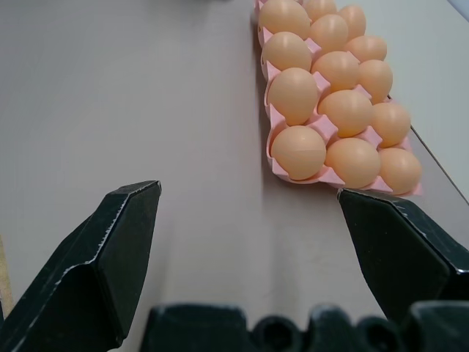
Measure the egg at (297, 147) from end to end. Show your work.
Physical size ≈ 3.7 cm
Endpoints: (283, 130), (317, 171)
Size in pixels = √((317 - 283)² + (171 - 130)²) = 53 px
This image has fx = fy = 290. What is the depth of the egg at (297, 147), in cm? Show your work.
Depth = focal length × physical size / size in pixels = 290 × 3.7 / 53 = 20.2 cm
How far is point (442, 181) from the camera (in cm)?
28.9
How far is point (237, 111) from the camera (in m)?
0.250
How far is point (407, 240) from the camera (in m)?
0.068
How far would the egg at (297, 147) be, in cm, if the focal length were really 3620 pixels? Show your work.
Depth = focal length × physical size / size in pixels = 3620 × 3.7 / 53 = 252.7 cm
